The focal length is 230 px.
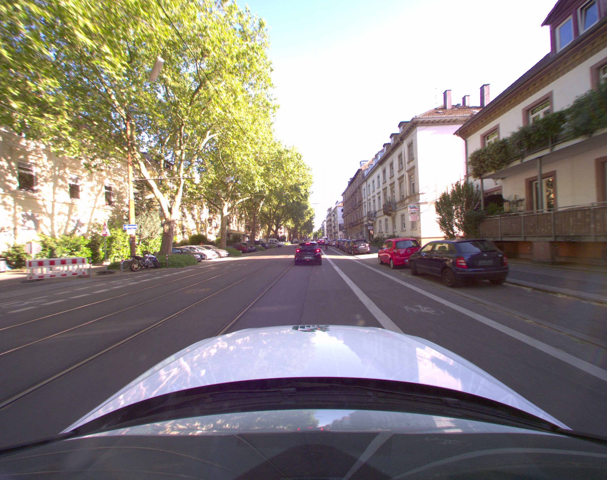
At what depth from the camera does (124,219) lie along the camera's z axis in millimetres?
26286

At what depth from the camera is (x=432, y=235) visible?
21245 mm

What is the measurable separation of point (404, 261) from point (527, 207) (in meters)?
6.32

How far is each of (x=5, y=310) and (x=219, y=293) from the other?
206 inches

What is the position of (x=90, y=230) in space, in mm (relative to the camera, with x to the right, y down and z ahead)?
(-18615, -720, 19457)

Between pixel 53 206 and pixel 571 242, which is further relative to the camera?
pixel 53 206

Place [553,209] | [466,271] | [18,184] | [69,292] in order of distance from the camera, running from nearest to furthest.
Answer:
[466,271], [69,292], [553,209], [18,184]

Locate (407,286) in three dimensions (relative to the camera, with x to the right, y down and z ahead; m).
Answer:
(3.21, 1.51, 7.35)

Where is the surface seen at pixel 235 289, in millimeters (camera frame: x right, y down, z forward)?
(-2358, 1625, 7424)

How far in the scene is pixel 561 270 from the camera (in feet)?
25.1

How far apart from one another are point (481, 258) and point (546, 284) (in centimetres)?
167

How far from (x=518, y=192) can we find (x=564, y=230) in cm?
418

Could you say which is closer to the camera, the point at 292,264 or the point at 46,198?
the point at 292,264

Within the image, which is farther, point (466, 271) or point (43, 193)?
point (43, 193)

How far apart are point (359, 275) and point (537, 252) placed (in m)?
7.06

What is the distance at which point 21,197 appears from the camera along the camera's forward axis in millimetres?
16957

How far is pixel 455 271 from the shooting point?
22.1 ft

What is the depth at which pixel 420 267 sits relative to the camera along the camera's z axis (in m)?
8.87

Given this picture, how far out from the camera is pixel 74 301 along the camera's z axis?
21.2 ft

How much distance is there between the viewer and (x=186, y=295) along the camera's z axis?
6.67 m

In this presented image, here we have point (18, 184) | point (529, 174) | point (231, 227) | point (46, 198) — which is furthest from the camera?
point (231, 227)

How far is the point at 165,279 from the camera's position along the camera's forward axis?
10.3m

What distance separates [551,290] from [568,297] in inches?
20.1
